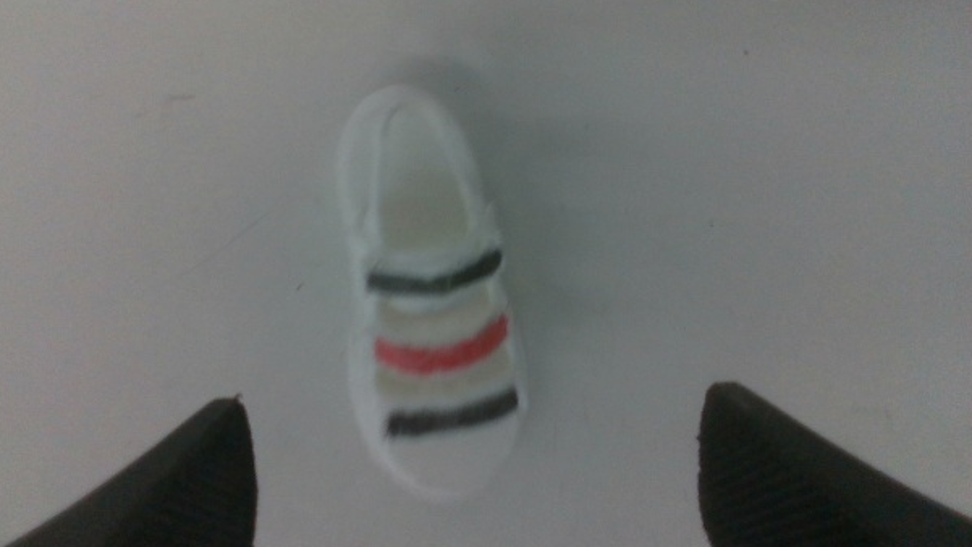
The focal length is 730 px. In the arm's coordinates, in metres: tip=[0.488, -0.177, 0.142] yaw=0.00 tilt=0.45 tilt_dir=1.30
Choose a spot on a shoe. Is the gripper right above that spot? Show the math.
Shoe: pixel (429, 353)
Going straight down, the gripper lands at: (427, 364)
Offset right in the picture ≈ 0.001 m
Offset up in the picture ≈ 0.004 m
Picture right, in the arm's axes = (cos(yaw), sin(yaw)) = (cos(0.00), sin(0.00)) = (1.000, 0.000)
Picture up, in the arm's axes = (-sin(yaw), cos(yaw)) = (0.000, 1.000)
Move = offset right × picture right + offset up × picture up = 0.001 × (1.000, 0.000) + 0.004 × (0.000, 1.000) = (0.001, 0.004) m
Target = tip + move = (0.488, -0.177) + (0.001, 0.004) = (0.489, -0.173) m
Length of the move = √(0.001² + 0.004²) = 0.004 m
Lined up (within 0.02 m)? 0.004 < 0.02, so yes
